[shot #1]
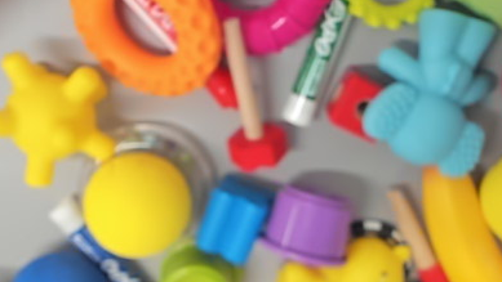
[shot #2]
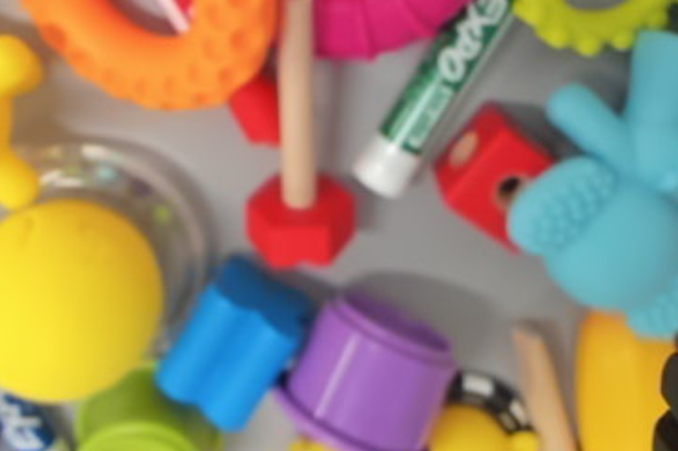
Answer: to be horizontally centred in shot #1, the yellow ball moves right.
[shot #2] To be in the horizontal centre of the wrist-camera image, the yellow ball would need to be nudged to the right.
